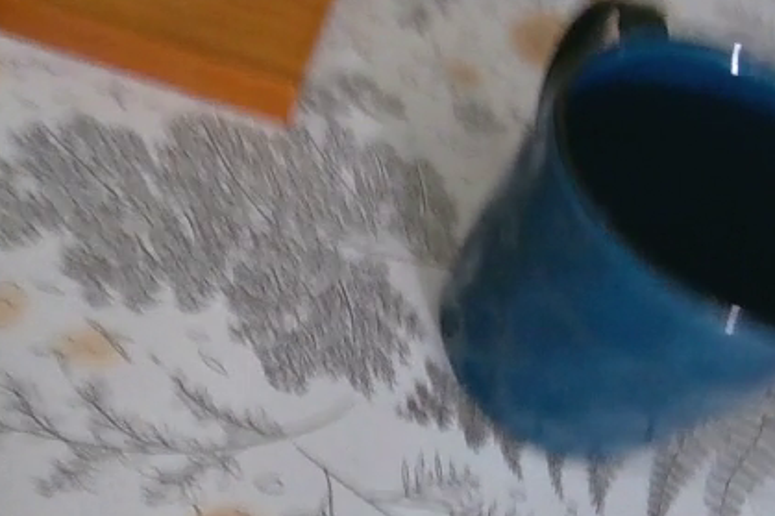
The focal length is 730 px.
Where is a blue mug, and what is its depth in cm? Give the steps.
Location: (676, 252)
Edges: (590, 455), (773, 69)
Size in pixels = √((773 − 590)² + (455 − 69)²) = 427 px
Physical size ≈ 11.0 cm
Depth = focal length × physical size ÷ size in pixels = 730 × 11.0 ÷ 427 = 18.8 cm
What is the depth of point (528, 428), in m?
0.205
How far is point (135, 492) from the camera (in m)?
0.187
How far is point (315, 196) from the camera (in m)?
0.243
